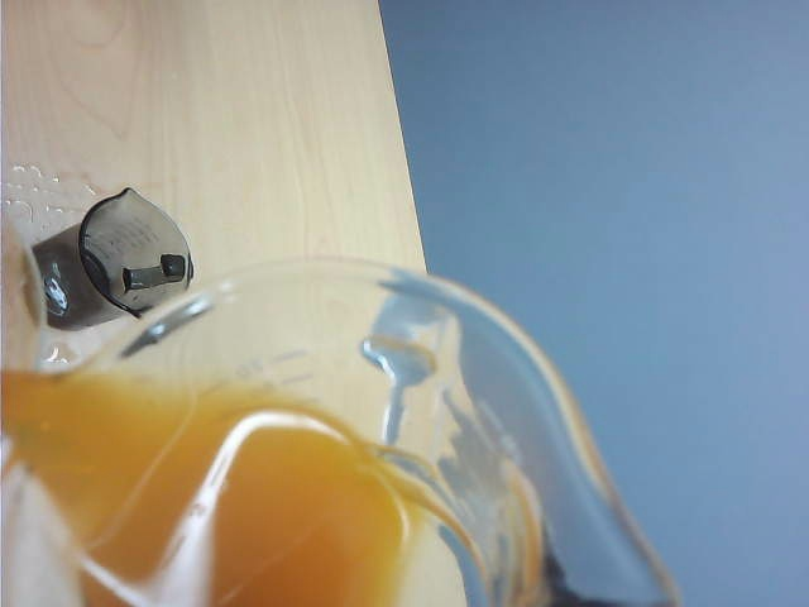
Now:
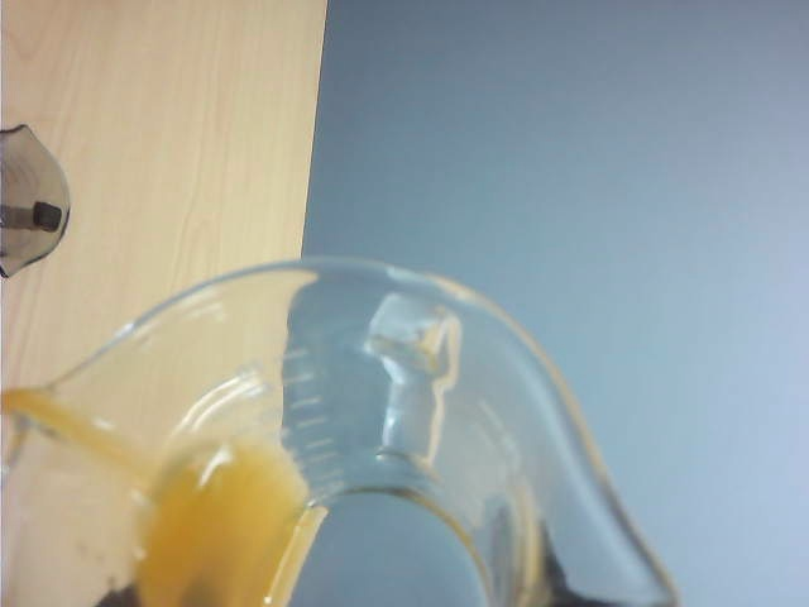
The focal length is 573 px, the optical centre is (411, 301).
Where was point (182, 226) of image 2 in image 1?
[302, 248]
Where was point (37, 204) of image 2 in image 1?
[162, 257]
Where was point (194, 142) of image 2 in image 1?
[290, 167]
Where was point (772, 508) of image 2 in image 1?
out of view
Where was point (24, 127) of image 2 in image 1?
[129, 189]
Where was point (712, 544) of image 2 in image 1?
out of view
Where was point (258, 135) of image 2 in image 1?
[347, 144]
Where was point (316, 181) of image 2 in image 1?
[416, 170]
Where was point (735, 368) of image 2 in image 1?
out of view
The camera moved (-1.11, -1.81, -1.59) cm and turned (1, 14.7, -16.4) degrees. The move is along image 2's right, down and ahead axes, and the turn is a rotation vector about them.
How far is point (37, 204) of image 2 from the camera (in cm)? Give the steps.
In image 1: (162, 257)
Lens distortion: small
Corrected for the turn = (162, 257) rotated by (-1, -14.7, 16.4) degrees = (-10, 158)
Disparity in x = -10 - 37 = -47 px
Pixels from centre = -10 - 411 = -421 px
Depth = (focal length · move right - pixels from centre · move ahead) / disparity = (573 · (-1.11) - (-421) · (-1.59)) / (-47) = (-636.03 - 669.39) / (-47) = -1305.42 / (-47) = 27.8 cm
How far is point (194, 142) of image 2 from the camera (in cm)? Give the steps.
In image 1: (290, 167)
Lens distortion: small
Corrected for the turn = (290, 167) rotated by (-1, -14.7, 16.4) degrees = (174, 114)
Disparity in y = 114 - 142 = -28 px
Pixels from centre = 114 - 301 = -187 px
Depth = (focal length · move down - pixels from centre · move ahead) / disparity = (573 · (-1.81) - (-187) · (-1.59)) / (-28) = (-1037.13 - 297.33) / (-28) = -1334.46 / (-28) = 47.7 cm
